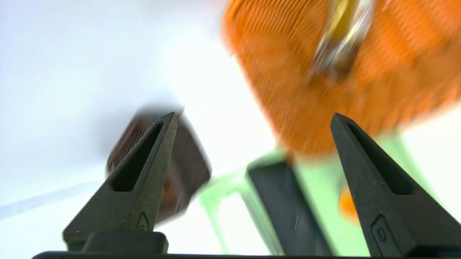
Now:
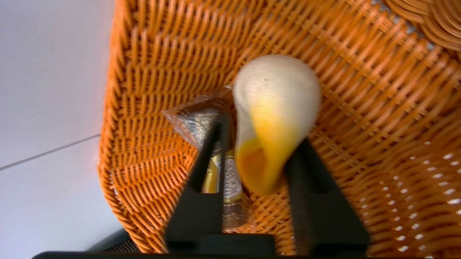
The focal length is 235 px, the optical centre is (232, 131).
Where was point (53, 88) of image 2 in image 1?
out of view
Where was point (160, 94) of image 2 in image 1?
out of view
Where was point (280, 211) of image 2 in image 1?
[385, 67]
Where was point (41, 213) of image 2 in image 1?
[178, 13]
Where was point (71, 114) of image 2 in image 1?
out of view
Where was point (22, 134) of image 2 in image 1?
out of view
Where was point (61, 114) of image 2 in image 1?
out of view
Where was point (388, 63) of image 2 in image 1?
out of view
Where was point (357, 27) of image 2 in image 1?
out of view
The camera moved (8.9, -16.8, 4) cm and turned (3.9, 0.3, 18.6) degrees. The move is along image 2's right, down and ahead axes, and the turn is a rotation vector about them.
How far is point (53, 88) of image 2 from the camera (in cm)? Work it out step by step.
In image 1: out of view, so can't triangulate
Estimated depth: about 13.7 cm
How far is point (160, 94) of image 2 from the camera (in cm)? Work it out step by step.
In image 1: out of view, so can't triangulate
Estimated depth: about 17.8 cm
